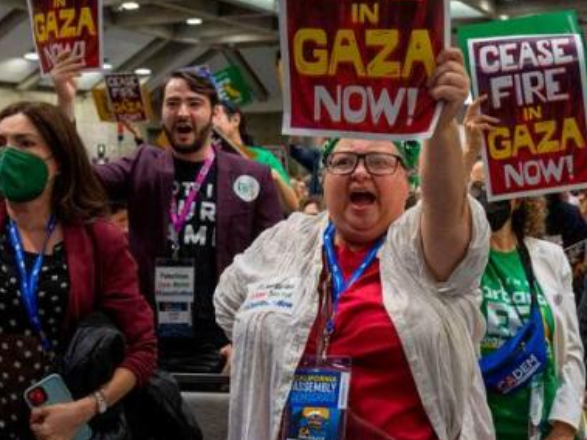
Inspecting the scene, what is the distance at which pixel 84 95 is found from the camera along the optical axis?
24244mm

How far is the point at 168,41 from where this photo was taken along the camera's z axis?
72.3 feet

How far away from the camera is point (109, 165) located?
12.3 ft

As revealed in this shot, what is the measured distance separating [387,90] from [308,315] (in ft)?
1.42

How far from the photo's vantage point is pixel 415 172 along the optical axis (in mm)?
2934

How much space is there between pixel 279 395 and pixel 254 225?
183cm

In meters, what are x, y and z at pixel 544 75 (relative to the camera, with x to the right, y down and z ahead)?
(0.73, -0.42, 2.99)

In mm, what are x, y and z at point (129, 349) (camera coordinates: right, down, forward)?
(-383, 305, 2498)

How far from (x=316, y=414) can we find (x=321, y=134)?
491 mm

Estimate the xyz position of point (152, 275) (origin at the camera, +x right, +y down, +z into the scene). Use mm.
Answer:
(-485, 192, 3689)

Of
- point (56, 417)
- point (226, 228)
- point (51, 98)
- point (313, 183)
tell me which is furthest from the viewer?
point (51, 98)

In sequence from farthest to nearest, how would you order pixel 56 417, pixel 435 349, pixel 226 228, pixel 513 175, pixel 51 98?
pixel 51 98 > pixel 226 228 > pixel 513 175 > pixel 56 417 > pixel 435 349

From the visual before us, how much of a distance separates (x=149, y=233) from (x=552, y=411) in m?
1.62

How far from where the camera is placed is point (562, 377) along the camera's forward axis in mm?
2777

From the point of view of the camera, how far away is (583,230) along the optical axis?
4.66 m

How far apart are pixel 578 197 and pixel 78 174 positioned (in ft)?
26.0

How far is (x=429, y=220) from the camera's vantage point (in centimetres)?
183

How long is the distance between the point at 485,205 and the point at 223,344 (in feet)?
3.79

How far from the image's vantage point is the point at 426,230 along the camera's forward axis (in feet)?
6.08

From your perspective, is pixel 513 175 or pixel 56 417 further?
pixel 513 175

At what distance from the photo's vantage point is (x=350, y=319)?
189 centimetres

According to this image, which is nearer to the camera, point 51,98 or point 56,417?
point 56,417
